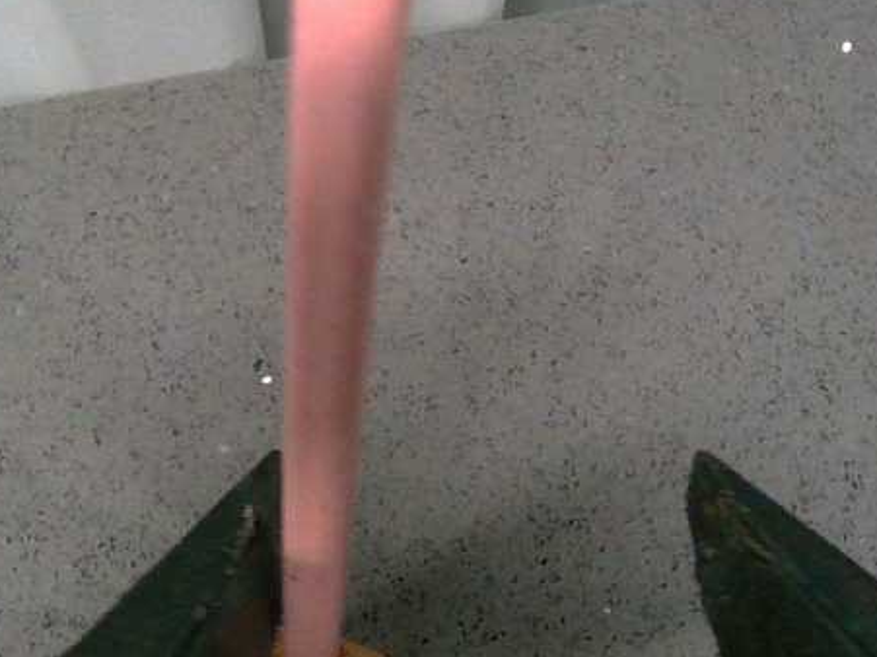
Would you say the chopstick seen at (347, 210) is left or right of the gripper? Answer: left
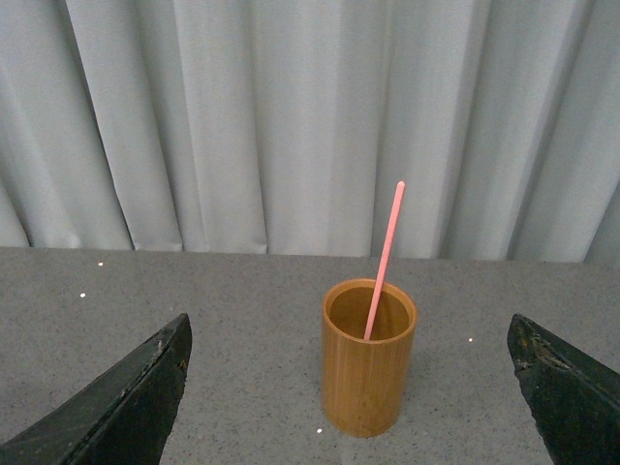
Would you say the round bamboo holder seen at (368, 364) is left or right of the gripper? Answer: right
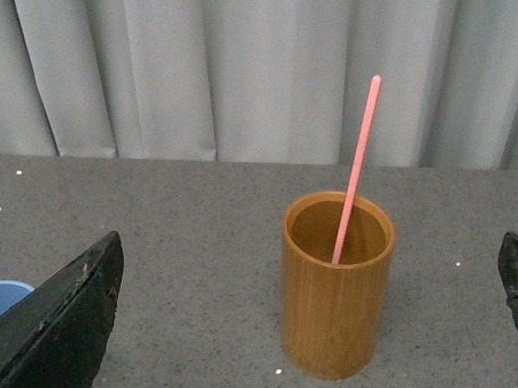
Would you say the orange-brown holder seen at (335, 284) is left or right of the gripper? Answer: right
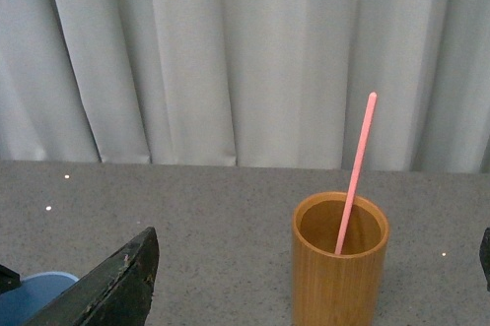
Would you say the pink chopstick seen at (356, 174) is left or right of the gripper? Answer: right
